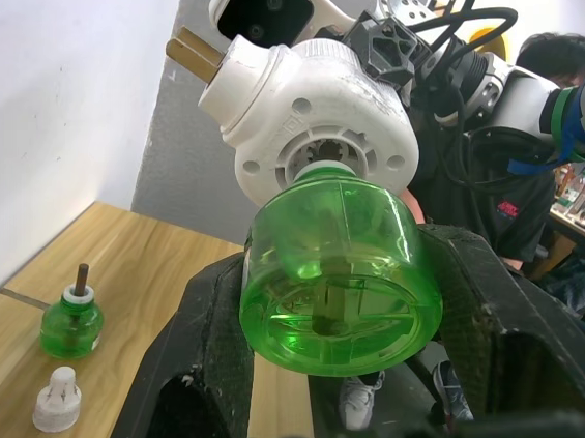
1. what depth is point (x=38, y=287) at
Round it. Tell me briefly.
About 38cm from the camera.
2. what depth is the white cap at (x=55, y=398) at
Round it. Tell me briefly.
About 27cm from the camera.
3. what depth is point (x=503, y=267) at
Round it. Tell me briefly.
About 7cm from the camera.
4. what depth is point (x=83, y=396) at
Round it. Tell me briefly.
About 31cm from the camera.
